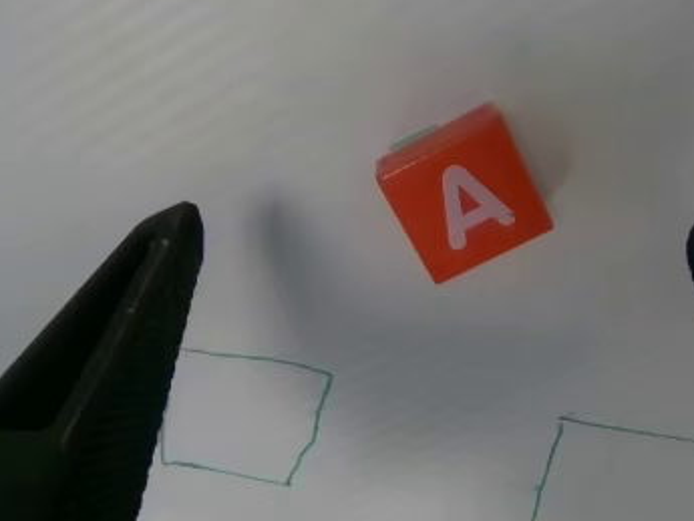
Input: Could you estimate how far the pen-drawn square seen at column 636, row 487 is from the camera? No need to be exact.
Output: approx. 191 millimetres
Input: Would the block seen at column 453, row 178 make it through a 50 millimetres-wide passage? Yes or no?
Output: yes
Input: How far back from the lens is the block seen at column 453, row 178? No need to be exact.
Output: approx. 139 millimetres
